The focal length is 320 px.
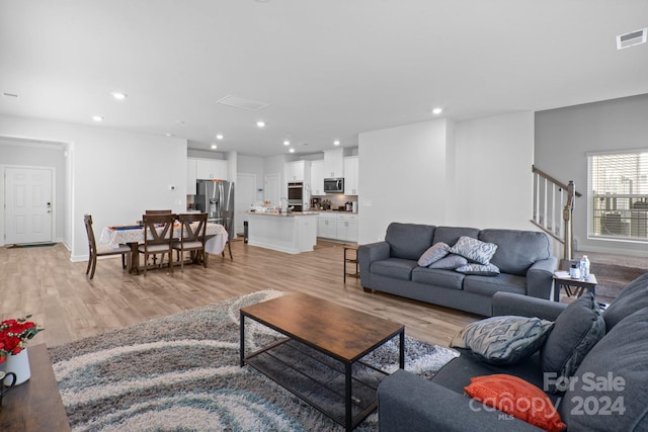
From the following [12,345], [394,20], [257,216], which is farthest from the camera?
[257,216]

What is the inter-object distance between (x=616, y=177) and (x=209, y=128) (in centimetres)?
780

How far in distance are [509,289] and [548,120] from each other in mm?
5146

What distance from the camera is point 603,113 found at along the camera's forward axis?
5883 millimetres

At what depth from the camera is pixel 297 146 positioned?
8.69 meters

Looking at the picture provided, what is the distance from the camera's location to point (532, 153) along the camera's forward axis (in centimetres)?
520

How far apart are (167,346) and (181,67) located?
2.86 meters

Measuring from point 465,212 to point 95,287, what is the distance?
6.09 metres

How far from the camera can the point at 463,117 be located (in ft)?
18.6

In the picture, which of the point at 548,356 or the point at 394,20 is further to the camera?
the point at 394,20

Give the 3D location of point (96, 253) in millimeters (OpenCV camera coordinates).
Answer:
(-3423, 564, 4816)

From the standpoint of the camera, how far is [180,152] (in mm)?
7531

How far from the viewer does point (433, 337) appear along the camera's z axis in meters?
2.86

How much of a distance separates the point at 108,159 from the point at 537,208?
26.6 feet

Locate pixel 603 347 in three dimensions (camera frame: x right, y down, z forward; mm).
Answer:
(962, 452, 1099)

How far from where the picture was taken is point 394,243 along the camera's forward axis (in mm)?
4414

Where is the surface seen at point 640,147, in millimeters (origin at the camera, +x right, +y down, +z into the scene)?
(5483, -1193, 5543)

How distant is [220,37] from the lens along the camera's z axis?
2.89 metres

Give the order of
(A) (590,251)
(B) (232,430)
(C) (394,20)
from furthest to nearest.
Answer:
(A) (590,251)
(C) (394,20)
(B) (232,430)

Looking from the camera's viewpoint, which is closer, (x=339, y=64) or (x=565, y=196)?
(x=339, y=64)

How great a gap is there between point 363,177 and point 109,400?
5.73 meters

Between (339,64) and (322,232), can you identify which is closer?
(339,64)

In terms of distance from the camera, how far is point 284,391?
2074mm
